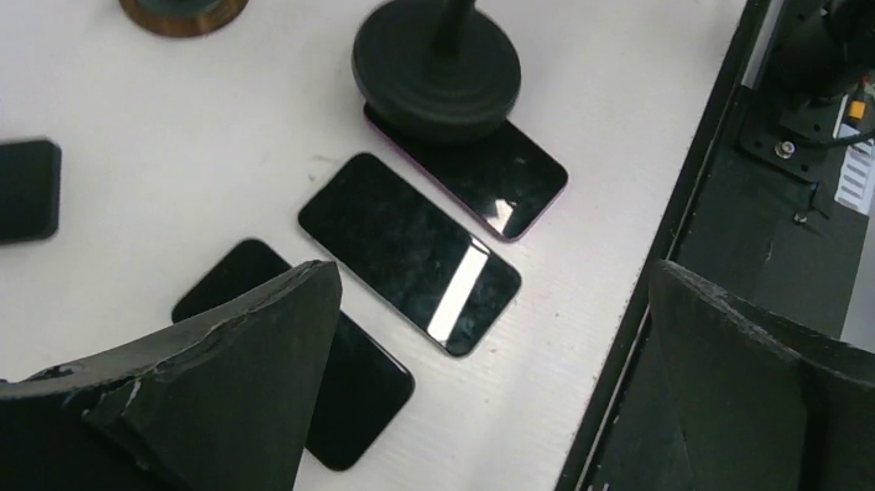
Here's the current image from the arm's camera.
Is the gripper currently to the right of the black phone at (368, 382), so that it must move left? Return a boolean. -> true
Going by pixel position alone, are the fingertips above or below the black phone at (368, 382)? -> above
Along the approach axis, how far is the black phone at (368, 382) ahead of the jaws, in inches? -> roughly 1.9 inches
